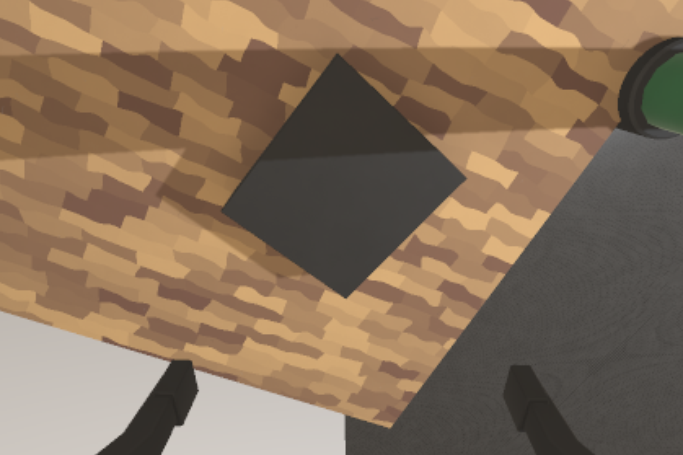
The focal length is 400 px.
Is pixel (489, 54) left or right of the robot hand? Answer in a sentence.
Horizontally, pixel (489, 54) is offset from the gripper to the right.
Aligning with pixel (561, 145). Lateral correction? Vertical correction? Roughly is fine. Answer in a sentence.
In the wrist camera view, aligning the jaws with pixel (561, 145) takes a move of 22 cm right and 0 cm up.
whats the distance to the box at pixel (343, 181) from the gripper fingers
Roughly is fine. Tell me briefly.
Straight-line range from the fingertips to the box: 26 cm.
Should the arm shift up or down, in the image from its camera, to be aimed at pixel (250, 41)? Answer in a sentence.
In this camera frame, the fingers aim at pixel (250, 41) once they move up.
